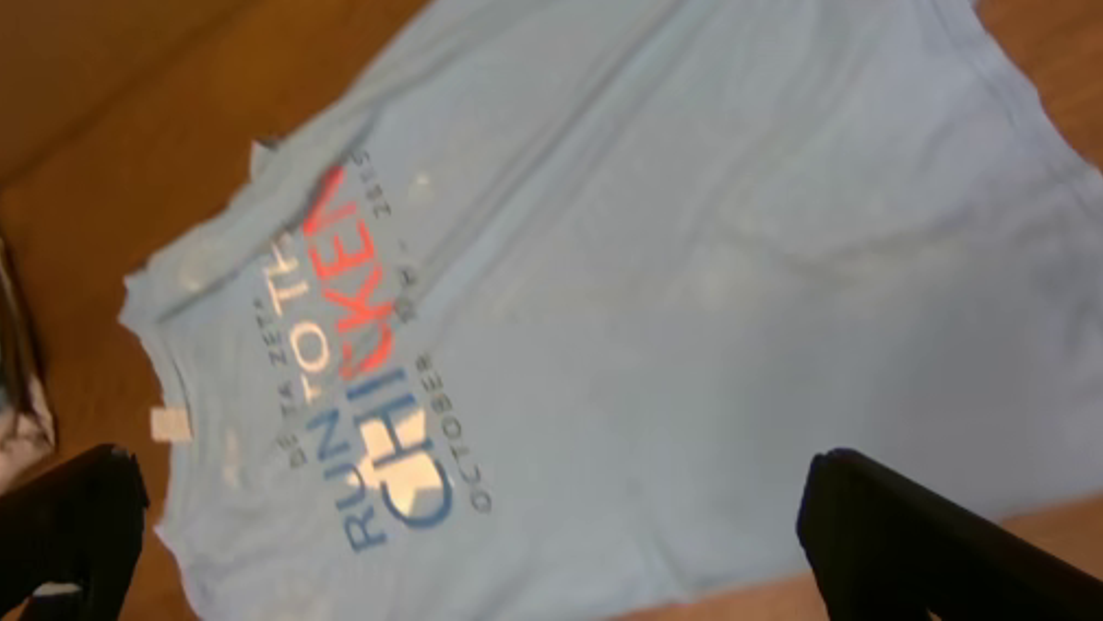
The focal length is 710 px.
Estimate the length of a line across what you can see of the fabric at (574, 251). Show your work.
Actual size ~ 67.7 cm
Edge pixels: (153, 362), (1051, 127)
Apparent size = sqrt((1051 - 153)**2 + (362 - 127)**2) = 928 px
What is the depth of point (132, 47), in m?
0.636
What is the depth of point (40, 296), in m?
0.707
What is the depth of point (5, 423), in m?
0.649
